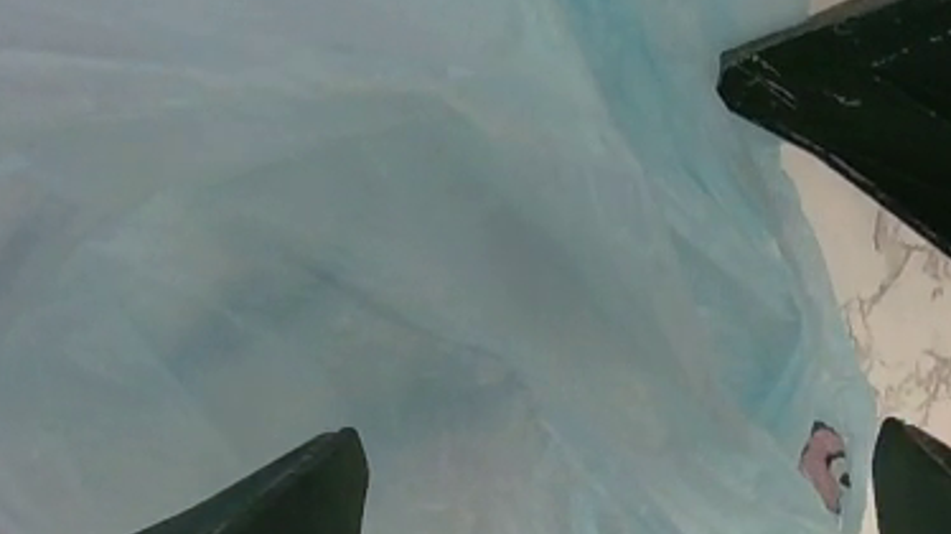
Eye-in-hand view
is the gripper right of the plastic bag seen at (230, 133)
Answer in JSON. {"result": true}
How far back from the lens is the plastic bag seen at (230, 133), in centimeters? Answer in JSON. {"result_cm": 23.6}
